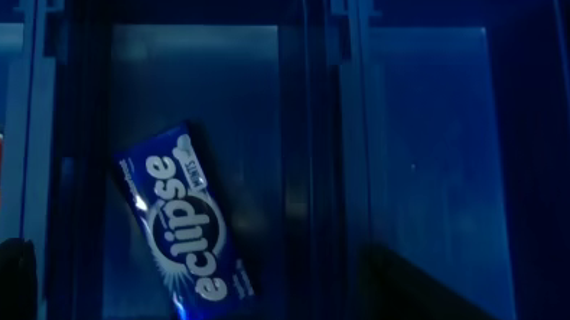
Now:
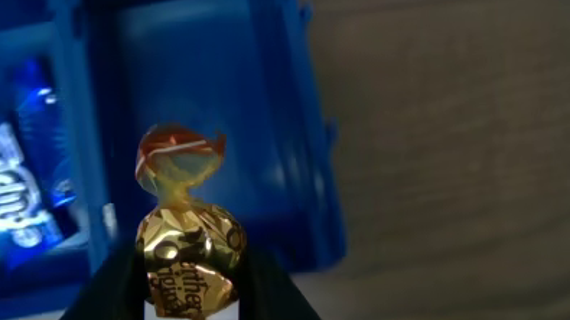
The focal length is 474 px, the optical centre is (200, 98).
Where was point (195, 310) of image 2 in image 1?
out of view
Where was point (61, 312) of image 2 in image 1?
on the gripper
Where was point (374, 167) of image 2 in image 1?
out of view
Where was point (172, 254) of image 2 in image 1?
out of view
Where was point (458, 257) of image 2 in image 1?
out of view
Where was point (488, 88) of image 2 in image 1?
out of view
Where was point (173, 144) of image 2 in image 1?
moved
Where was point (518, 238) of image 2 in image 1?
out of view
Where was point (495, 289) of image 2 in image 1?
out of view
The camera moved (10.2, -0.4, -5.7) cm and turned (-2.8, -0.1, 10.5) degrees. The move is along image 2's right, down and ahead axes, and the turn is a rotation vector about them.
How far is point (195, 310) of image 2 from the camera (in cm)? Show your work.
Same point in image 1: out of view, so can't triangulate
Depth: about 9.3 cm
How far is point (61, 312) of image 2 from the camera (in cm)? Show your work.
Same point in image 1: it moves with the camera, so can't triangulate
Depth: about 6.6 cm
